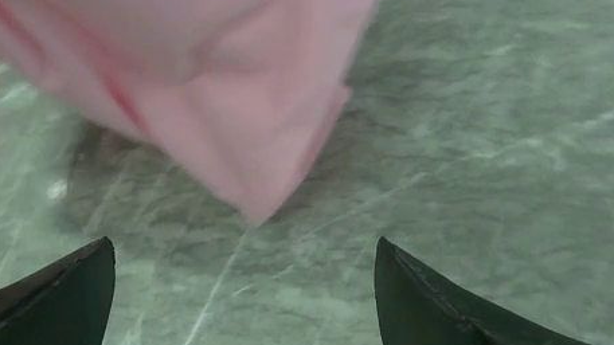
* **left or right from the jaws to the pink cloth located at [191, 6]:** Left
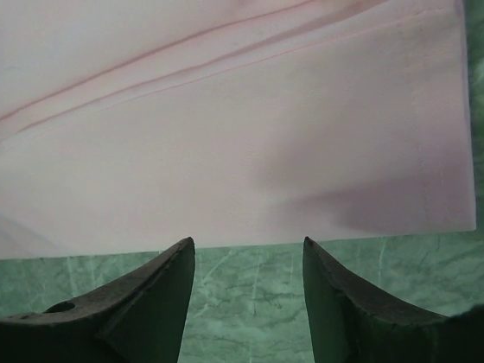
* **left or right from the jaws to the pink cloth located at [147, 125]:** Left
